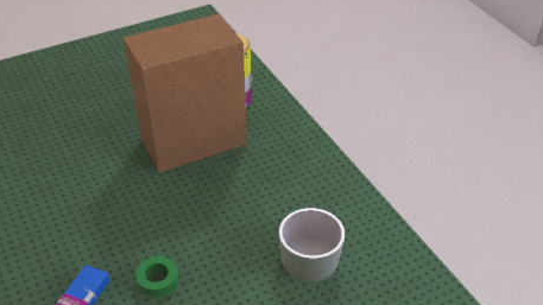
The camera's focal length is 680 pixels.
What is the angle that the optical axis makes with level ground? ~43 deg
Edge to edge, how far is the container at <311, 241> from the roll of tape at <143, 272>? ~14.3 centimetres
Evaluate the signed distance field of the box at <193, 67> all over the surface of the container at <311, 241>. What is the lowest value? ~21.2 centimetres
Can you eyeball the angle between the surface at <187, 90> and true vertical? ~0 deg
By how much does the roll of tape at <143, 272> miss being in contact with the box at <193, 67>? ~18.4 centimetres
